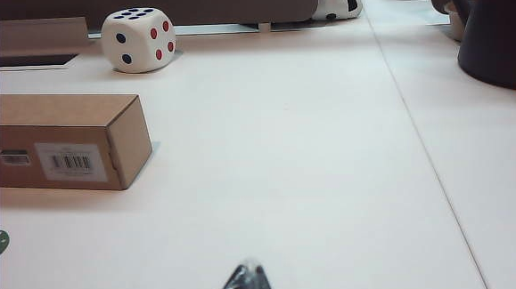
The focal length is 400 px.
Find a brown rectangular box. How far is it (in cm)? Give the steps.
Position in the image: (60, 141)
Edges: (73, 187), (74, 95)
Size in pixels = √((74 − 73)² + (187 − 95)²) = 92 px
Physical size ≈ 8.8 cm
Depth = focal length × physical size / size in pixels = 400 × 8.8 / 92 = 38.3 cm
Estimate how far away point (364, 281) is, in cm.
27.1
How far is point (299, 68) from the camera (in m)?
0.596
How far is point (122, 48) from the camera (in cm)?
59.9
